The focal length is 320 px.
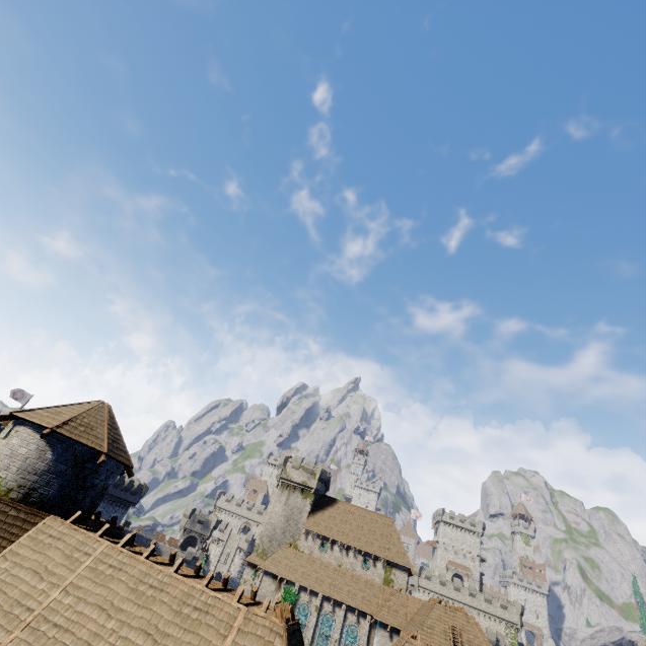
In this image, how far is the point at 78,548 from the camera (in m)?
12.2

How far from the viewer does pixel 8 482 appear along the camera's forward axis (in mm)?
13200

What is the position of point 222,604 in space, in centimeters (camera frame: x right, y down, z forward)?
(-338, 951, 1089)

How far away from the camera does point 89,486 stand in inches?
588

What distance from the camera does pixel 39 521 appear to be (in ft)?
42.4

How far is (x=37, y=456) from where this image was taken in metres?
13.9

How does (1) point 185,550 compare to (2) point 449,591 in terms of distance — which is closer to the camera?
(1) point 185,550

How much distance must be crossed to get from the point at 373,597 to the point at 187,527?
40003mm

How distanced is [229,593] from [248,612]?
302 cm

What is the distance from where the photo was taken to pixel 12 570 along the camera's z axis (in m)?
11.3

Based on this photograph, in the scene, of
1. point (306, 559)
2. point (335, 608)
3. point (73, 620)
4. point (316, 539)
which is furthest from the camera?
point (316, 539)

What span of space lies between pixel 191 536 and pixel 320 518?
114ft

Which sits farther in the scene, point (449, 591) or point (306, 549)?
point (449, 591)

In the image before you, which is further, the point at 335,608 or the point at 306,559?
the point at 306,559

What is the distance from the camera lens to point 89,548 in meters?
12.2

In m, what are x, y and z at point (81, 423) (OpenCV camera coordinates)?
(-11.59, 4.86, 15.54)

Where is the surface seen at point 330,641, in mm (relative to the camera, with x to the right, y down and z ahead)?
(796, 36506, 37047)

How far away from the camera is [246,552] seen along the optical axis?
7227cm

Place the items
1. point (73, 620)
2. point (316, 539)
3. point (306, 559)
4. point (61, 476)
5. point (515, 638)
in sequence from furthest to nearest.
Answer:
point (515, 638) → point (316, 539) → point (306, 559) → point (61, 476) → point (73, 620)

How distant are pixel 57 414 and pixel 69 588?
303 inches

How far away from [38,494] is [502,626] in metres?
88.7

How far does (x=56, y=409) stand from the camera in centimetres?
1594

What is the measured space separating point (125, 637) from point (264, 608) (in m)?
4.19
